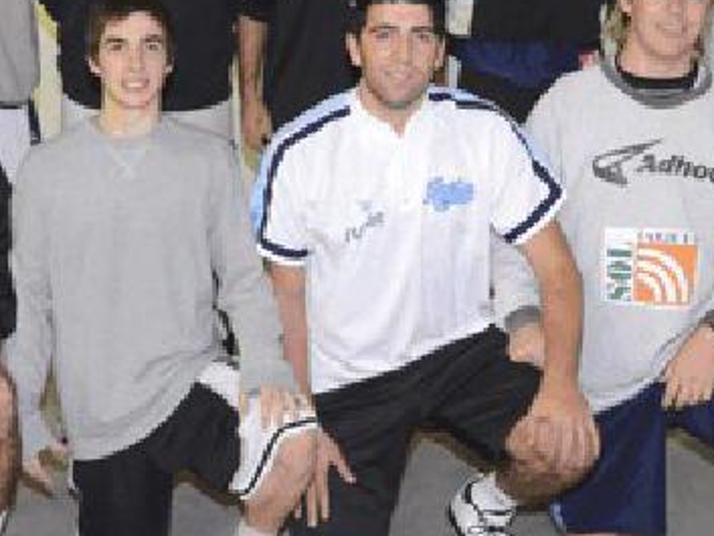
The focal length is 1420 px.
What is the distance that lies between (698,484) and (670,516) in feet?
0.80

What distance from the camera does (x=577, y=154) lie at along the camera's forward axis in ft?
10.7

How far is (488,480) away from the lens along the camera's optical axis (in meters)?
3.41

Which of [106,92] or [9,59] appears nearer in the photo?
[106,92]

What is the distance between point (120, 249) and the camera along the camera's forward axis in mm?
3068

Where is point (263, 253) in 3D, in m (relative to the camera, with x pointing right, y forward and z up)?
(-0.21, 3.17, 0.03)

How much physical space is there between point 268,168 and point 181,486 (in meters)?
1.09

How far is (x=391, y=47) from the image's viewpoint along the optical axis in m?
3.09

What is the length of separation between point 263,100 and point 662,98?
1.40 m

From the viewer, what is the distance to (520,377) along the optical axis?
10.5ft

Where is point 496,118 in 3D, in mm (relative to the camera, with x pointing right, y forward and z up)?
(310, 3202, 335)

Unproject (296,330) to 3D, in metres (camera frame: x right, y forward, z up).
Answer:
(-0.14, 3.18, -0.14)

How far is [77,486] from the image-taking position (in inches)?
126

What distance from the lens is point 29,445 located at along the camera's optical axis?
10.5ft

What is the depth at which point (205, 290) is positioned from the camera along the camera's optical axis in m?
3.14

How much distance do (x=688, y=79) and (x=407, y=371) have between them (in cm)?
91

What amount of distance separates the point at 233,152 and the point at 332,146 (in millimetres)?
233

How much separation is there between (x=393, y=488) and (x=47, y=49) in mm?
3517

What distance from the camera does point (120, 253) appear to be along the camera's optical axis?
3071mm

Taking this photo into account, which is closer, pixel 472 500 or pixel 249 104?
pixel 472 500

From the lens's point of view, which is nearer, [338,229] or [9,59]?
[338,229]
